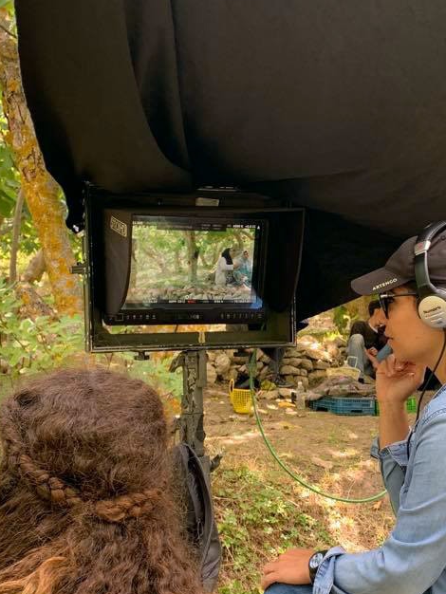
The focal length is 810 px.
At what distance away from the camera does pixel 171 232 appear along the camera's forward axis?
83.4 inches

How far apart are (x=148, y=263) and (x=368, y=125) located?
658mm

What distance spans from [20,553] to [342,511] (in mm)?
4057

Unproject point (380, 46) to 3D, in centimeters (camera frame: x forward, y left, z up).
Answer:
(183, -35, 56)

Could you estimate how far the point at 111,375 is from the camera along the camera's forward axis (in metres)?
1.28

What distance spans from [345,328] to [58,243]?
582 cm

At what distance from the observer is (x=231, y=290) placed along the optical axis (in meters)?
2.23

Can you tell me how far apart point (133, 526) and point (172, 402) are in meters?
2.61

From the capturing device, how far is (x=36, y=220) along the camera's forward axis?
3870 mm

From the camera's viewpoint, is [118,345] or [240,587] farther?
[240,587]

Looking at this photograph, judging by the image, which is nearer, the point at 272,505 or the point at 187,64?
the point at 187,64

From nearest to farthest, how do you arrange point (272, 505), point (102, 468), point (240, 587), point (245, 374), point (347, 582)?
point (102, 468)
point (347, 582)
point (240, 587)
point (272, 505)
point (245, 374)

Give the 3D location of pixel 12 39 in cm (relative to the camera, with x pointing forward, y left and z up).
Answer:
(370, 92, 113)

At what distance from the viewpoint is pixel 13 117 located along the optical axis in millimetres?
3698

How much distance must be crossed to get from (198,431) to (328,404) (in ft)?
17.9

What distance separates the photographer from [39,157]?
12.3 ft

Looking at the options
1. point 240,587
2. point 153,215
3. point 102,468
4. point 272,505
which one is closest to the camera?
point 102,468

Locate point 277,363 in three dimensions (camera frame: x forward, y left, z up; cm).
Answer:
(242, -16, -20)

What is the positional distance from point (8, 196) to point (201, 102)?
3.41 meters

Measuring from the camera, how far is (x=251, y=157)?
84.1 inches

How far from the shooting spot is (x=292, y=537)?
14.7 feet

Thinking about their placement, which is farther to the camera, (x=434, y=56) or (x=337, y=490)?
(x=337, y=490)

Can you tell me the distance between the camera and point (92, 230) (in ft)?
6.84
